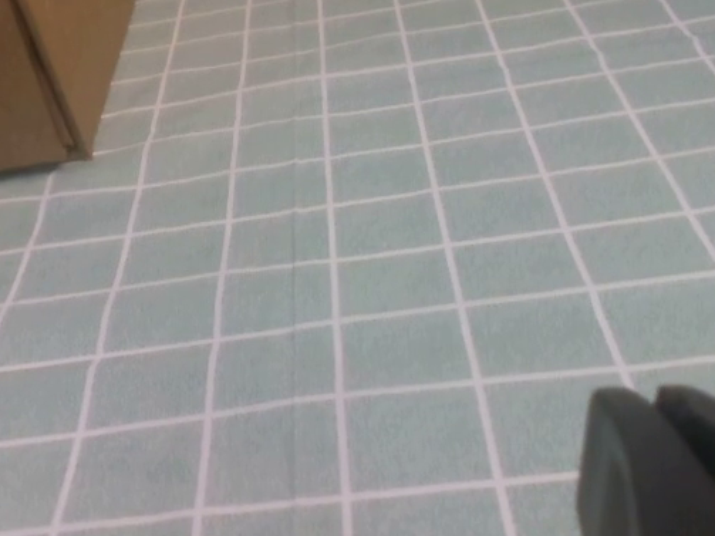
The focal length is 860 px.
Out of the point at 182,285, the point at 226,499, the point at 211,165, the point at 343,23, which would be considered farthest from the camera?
the point at 343,23

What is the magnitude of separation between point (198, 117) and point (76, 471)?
0.240m

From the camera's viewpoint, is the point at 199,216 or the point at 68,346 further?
the point at 199,216

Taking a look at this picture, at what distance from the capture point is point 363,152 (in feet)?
1.390

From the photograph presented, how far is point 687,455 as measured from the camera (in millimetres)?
89

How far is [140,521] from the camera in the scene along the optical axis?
27.1cm

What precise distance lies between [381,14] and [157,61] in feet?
0.471

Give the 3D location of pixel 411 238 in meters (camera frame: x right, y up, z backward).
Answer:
(0.023, 0.013, -0.366)

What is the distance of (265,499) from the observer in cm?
27.1

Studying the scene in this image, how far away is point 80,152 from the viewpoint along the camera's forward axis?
44.9 centimetres

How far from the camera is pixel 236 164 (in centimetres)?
43.1

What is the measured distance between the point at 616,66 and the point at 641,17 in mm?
56

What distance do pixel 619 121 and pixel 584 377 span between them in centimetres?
16.6

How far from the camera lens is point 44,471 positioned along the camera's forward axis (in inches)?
11.50

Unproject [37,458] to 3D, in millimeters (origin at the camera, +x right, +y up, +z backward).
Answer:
(-112, -67, -297)

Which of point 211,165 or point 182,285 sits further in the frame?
point 211,165

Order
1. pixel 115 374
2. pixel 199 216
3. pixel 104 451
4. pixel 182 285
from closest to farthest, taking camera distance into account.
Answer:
pixel 104 451, pixel 115 374, pixel 182 285, pixel 199 216

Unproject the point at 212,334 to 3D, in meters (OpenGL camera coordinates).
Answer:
(-0.057, -0.026, -0.335)

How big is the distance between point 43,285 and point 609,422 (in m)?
0.319

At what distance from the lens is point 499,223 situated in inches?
14.40

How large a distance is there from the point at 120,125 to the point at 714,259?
0.314m

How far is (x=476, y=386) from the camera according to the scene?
0.974ft

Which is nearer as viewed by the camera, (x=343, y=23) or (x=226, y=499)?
(x=226, y=499)
